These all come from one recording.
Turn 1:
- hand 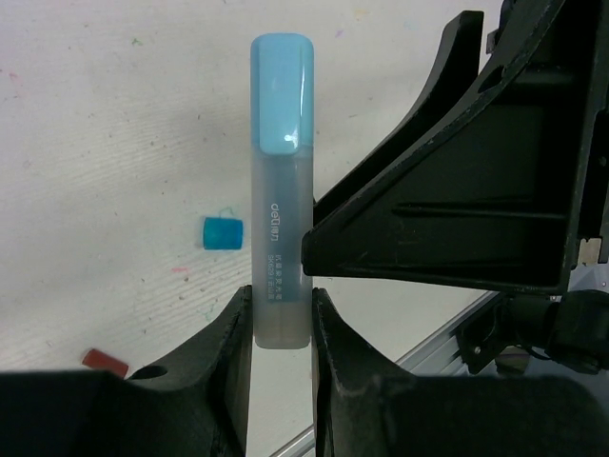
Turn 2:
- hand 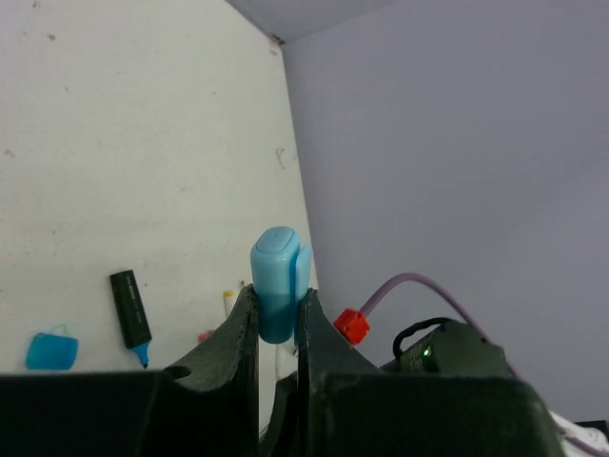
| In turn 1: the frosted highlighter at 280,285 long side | 0.114 m |
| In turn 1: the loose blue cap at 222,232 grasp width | 0.033 m |
